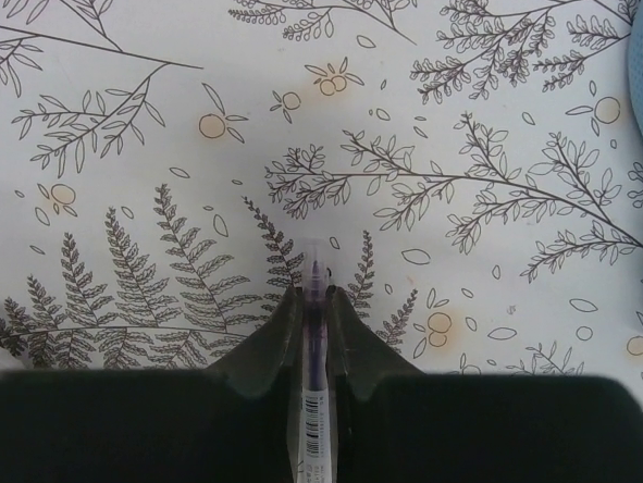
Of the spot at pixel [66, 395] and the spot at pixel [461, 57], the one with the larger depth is the spot at pixel [461, 57].
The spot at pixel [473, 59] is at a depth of 14.1 cm.
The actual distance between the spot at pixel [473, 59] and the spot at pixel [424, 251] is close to 6.6 cm.
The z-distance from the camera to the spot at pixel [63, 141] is 14.1 cm.
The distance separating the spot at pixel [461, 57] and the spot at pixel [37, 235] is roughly 15.6 cm.
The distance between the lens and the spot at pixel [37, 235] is 14.6 cm.
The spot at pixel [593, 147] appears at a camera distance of 14.7 cm.
